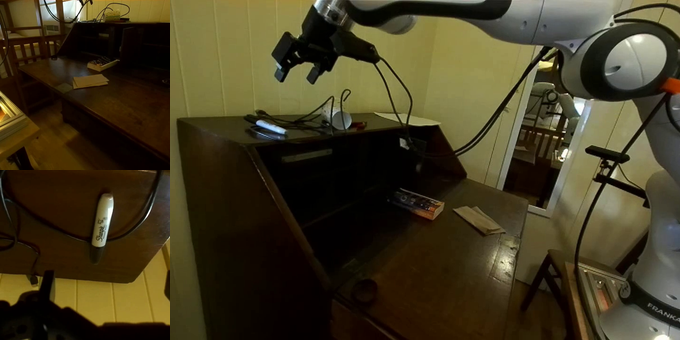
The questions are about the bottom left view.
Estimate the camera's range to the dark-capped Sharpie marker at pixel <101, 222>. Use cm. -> approximately 28.5 centimetres
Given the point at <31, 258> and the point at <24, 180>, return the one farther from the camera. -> the point at <31, 258>
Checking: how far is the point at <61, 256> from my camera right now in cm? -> approximately 37.5 centimetres
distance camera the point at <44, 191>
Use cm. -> approximately 25.6 centimetres
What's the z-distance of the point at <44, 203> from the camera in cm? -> approximately 27.2 centimetres
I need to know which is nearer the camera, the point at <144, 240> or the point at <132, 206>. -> the point at <132, 206>
